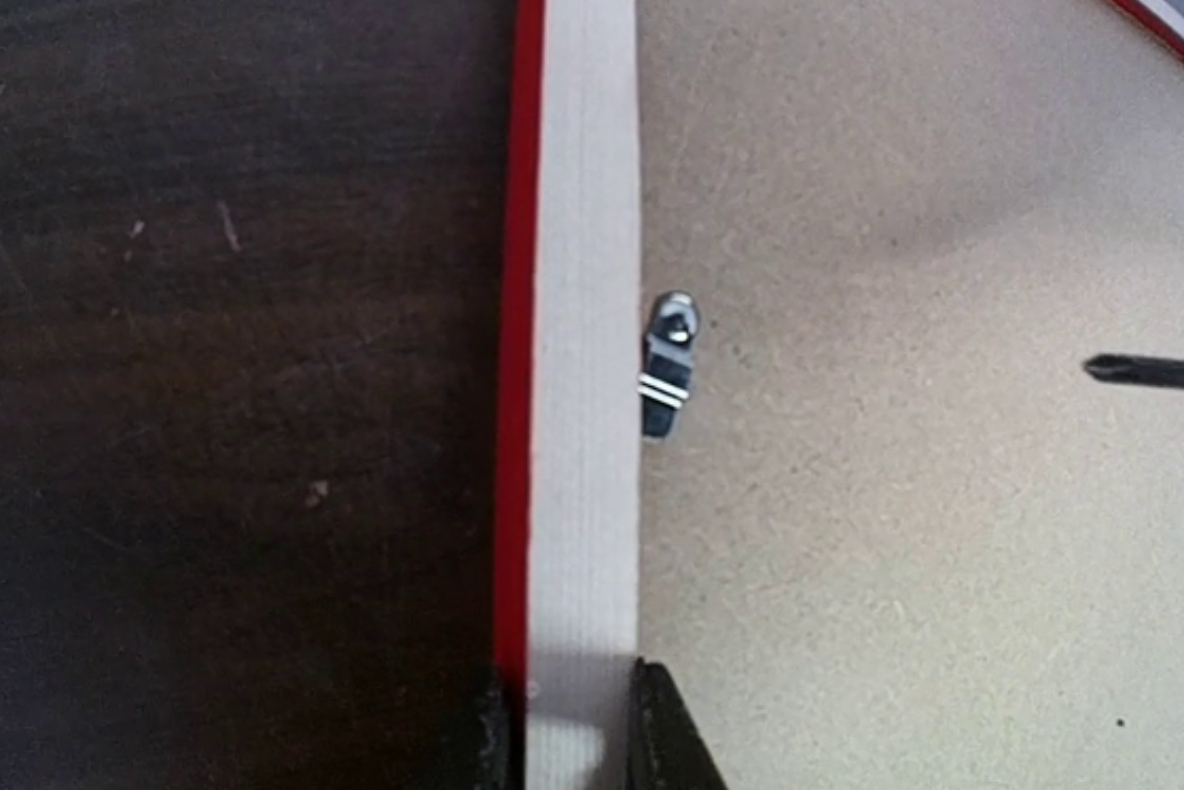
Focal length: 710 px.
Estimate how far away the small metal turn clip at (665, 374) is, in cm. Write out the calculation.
Physical size ≈ 2.3 cm
Edges: (658, 439), (674, 294)
Apparent size = √((674 − 658)² + (439 − 294)²) = 146 px
Distance = focal length × physical size / apparent size = 710 × 2.3 / 146 = 11.2 cm
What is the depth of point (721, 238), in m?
0.118
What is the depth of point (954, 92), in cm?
14.7
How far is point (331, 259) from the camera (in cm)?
10.6
